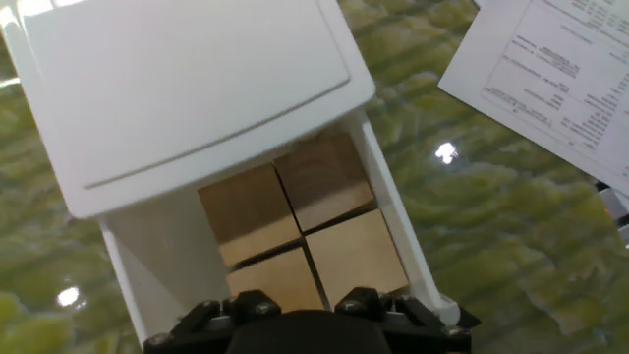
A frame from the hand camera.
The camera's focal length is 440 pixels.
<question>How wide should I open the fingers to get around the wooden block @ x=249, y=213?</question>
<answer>4.8 cm</answer>
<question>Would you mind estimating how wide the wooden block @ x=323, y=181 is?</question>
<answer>4.9 cm</answer>
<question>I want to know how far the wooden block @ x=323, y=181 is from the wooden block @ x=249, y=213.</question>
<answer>5.0 cm</answer>
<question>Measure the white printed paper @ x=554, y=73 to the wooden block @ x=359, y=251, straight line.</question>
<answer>31.0 cm</answer>
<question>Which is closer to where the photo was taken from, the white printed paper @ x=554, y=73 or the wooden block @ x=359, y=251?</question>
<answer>The wooden block</answer>
